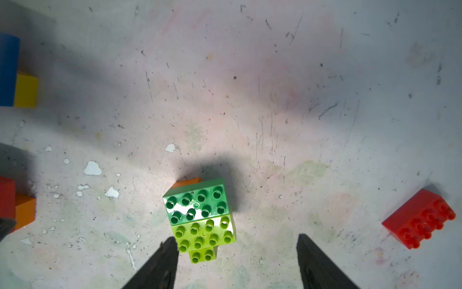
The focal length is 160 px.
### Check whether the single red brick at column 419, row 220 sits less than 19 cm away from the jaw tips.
no

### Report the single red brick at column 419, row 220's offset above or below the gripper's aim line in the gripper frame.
down 6.9 cm

